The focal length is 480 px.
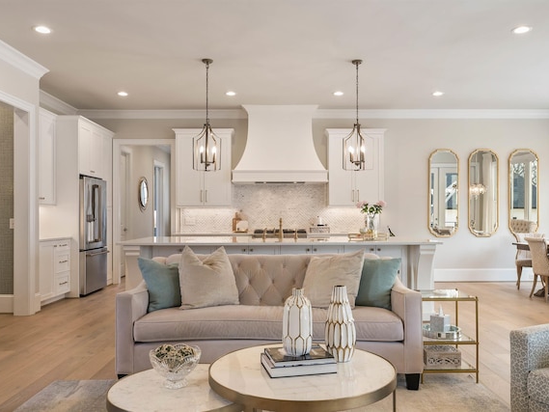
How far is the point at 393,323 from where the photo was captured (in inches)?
118

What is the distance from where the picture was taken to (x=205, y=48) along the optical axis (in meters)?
4.92

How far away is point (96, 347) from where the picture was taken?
4.07 metres

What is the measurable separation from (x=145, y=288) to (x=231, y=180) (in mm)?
4354

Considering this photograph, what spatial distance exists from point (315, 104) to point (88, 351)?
4.94 m

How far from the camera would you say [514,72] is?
226 inches

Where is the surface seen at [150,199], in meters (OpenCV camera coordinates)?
(-2.57, -0.14, 9.96)

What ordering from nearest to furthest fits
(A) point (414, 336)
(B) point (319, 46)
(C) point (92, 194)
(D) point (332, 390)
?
1. (D) point (332, 390)
2. (A) point (414, 336)
3. (B) point (319, 46)
4. (C) point (92, 194)

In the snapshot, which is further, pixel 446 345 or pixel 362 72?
pixel 362 72

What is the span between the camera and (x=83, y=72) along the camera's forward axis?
5759 millimetres

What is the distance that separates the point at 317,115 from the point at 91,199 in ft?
12.2

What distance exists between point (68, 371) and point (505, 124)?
734 cm

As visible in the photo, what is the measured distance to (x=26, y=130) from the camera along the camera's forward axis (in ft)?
17.7

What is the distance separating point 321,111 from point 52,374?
18.6ft

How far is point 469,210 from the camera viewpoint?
7.86 m

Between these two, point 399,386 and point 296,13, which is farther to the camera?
point 296,13

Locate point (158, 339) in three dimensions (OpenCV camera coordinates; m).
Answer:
(-0.73, 0.84, 3.05)

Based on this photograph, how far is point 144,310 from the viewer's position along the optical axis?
324 cm

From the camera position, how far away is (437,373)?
3272mm

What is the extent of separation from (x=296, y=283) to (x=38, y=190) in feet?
11.8

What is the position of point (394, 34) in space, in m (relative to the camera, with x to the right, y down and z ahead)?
(1.12, -1.61, 4.50)

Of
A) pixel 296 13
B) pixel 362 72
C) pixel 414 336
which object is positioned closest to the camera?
pixel 414 336
